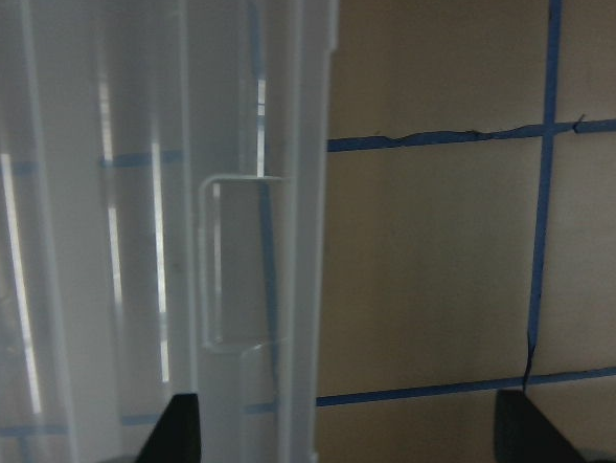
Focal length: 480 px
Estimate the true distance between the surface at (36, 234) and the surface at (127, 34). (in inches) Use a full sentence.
Measured point to point, the surface at (36, 234) and the surface at (127, 34) are 6.9 inches apart.
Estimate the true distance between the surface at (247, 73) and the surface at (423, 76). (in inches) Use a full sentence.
Measured point to point, the surface at (247, 73) and the surface at (423, 76) are 5.4 inches apart.
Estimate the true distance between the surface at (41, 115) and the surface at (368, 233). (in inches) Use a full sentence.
Measured point to point, the surface at (41, 115) and the surface at (368, 233) are 10.8 inches apart.
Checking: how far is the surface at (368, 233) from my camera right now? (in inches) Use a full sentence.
The camera's distance to the surface at (368, 233) comes out to 16.3 inches.
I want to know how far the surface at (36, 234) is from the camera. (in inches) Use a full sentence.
The scene depth at the surface at (36, 234) is 15.5 inches.
